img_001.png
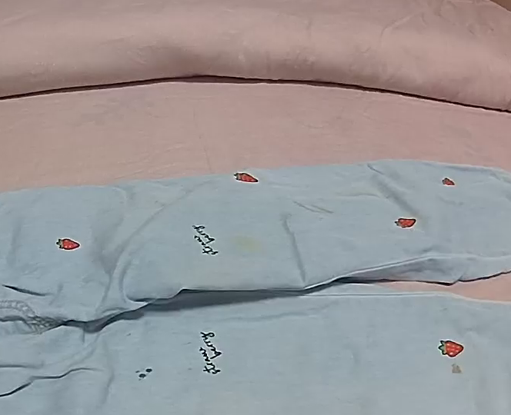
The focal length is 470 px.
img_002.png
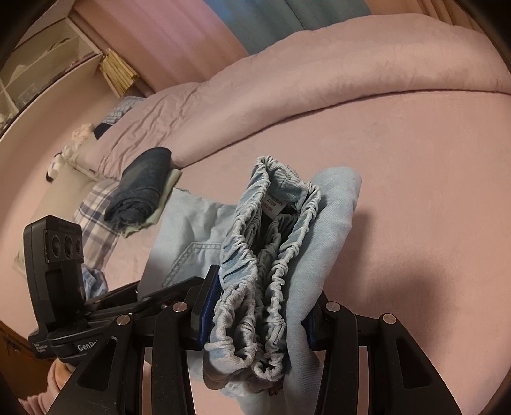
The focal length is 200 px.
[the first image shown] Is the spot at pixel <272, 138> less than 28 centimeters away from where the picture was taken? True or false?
False.
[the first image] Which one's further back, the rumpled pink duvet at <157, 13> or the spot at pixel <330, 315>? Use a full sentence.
Of the rumpled pink duvet at <157, 13> and the spot at pixel <330, 315>, the camera is farther from the rumpled pink duvet at <157, 13>.
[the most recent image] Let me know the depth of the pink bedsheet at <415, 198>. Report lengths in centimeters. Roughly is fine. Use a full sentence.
The distance from the camera to the pink bedsheet at <415, 198> is 14 centimeters.
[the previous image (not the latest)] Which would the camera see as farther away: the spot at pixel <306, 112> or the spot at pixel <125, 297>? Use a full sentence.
Comparing the spot at pixel <125, 297> and the spot at pixel <306, 112>, the more distant object is the spot at pixel <306, 112>.
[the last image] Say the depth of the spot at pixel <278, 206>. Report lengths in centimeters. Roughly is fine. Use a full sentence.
The range from the camera to the spot at pixel <278, 206> is 11 centimeters.
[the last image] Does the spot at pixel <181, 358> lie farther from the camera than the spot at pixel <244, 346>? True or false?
False.
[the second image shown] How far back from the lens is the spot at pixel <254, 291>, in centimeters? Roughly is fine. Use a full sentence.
The spot at pixel <254, 291> is at a depth of 8 centimeters.
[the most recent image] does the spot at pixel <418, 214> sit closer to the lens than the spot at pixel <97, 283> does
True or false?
True.
